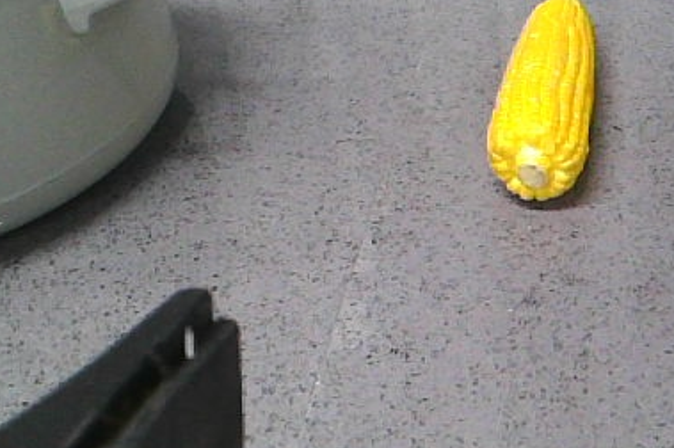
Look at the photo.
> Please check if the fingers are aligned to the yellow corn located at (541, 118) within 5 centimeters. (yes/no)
no
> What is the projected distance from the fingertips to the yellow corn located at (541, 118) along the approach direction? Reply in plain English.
The along-axis distance from the fingertips to the yellow corn located at (541, 118) works out to 29.7 centimeters.
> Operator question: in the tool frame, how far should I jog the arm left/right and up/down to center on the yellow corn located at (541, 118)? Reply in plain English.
The alignment correction needed for the yellow corn located at (541, 118) in the tool frame is 3.5 centimeters to the right and 8.3 centimeters down.
